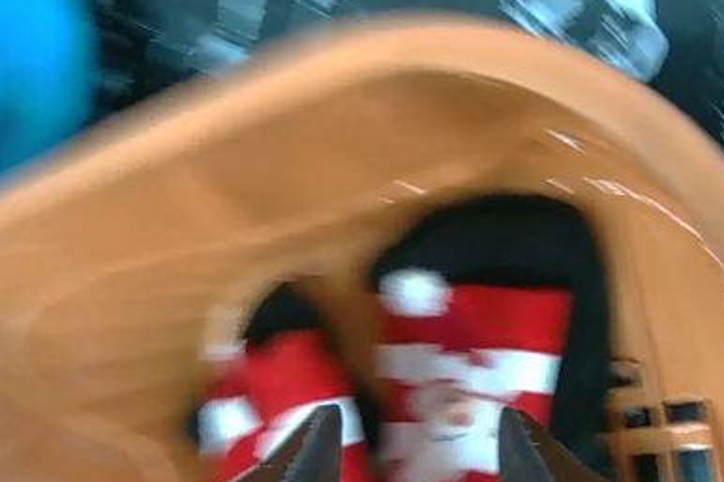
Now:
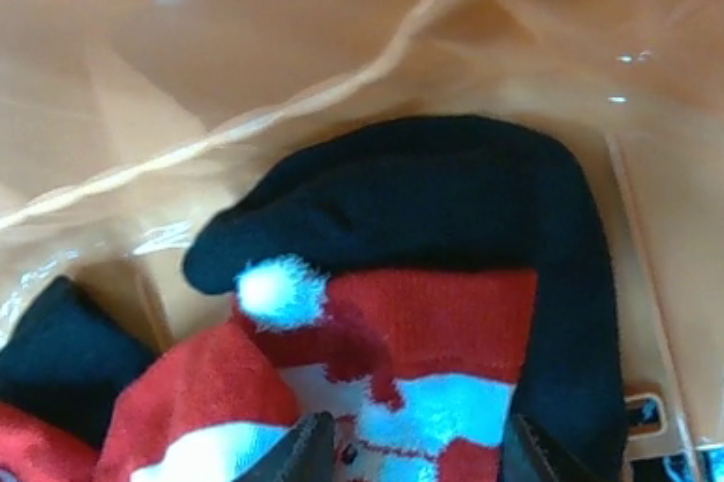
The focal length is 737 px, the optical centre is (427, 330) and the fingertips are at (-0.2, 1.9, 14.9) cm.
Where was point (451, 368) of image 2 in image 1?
[518, 347]
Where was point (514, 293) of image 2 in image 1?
[558, 302]
